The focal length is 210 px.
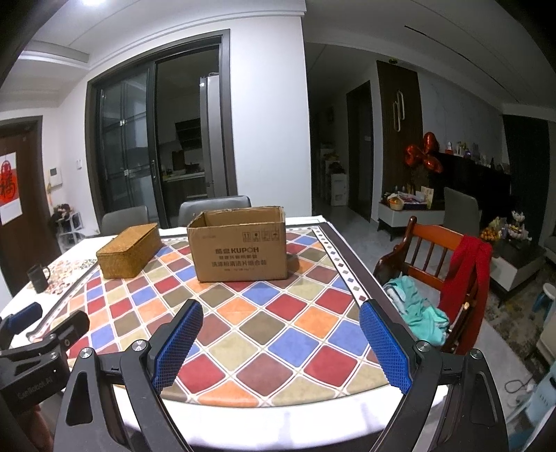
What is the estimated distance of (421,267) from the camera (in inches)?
68.36

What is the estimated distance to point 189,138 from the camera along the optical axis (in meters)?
3.293

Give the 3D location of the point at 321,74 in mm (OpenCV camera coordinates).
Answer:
(662, -2694, 2698)

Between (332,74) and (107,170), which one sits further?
(332,74)

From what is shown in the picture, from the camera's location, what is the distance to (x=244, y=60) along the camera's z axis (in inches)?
47.07

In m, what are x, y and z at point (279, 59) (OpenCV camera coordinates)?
(-0.012, -1.380, 1.217)

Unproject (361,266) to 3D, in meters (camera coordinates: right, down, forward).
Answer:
(0.215, 0.072, 0.548)

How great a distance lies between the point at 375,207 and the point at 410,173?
0.679 meters

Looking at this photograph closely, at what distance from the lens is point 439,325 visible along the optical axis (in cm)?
51.0

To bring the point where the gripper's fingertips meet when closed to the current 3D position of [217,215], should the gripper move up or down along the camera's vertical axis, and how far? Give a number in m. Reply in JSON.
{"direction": "up", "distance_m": 0.104}

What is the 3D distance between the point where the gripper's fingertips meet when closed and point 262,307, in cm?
31.7

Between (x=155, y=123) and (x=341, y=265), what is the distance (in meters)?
1.857

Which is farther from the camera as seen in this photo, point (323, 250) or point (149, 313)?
point (323, 250)

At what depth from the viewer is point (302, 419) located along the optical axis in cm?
20.4

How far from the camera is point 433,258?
6.132ft

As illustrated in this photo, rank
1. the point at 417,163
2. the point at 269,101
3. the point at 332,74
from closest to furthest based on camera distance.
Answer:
1. the point at 269,101
2. the point at 417,163
3. the point at 332,74

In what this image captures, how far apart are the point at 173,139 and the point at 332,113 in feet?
9.914

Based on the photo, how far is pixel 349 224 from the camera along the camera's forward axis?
290.1 centimetres

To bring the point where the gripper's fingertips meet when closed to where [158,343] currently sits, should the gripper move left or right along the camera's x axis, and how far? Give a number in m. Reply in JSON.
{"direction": "left", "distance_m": 0.051}

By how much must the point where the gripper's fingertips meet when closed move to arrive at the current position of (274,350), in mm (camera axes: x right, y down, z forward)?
(-13, 148, 193)

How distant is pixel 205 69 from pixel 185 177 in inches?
73.08

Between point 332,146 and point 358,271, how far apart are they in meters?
3.973

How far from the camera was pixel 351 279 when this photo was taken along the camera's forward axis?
0.498 metres

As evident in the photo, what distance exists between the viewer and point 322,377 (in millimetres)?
266

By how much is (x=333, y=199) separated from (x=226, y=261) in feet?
11.412

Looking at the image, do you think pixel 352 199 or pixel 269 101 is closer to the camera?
pixel 269 101

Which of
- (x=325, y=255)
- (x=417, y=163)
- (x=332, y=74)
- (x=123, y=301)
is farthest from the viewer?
(x=332, y=74)
